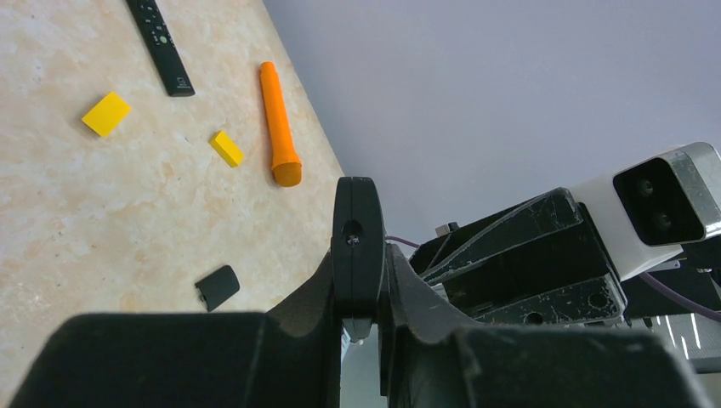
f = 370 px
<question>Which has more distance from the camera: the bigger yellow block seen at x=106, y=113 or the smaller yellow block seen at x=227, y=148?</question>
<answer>smaller yellow block</answer>
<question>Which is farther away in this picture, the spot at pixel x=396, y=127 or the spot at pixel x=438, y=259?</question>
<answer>spot at pixel x=396, y=127</answer>
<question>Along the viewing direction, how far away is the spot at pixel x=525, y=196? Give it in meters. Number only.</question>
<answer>0.819</answer>
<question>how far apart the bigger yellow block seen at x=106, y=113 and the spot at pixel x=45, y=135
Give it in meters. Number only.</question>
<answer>0.058</answer>
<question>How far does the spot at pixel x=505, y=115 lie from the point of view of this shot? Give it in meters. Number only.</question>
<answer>0.762</answer>
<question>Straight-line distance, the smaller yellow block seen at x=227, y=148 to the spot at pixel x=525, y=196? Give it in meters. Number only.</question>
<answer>0.630</answer>
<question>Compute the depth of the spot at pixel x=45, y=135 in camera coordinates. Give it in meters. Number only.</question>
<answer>0.334</answer>
